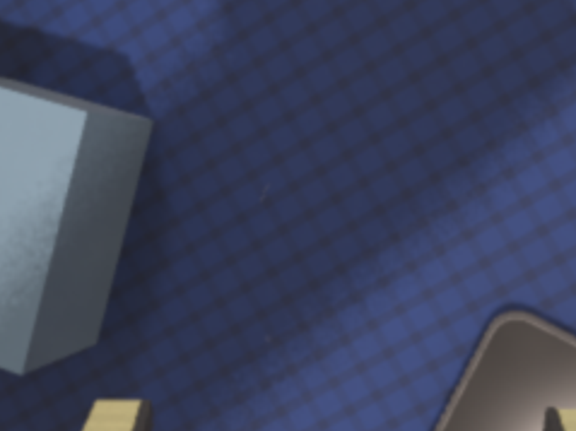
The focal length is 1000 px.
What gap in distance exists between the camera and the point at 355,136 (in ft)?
1.142

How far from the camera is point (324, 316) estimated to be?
0.354 m

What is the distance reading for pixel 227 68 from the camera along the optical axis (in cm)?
35.8

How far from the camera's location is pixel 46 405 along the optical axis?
1.248ft

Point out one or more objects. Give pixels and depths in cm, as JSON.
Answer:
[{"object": "block", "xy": [6, 220], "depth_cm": 31.8}]

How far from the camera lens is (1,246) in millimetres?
319

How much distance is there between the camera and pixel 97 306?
1.198 feet
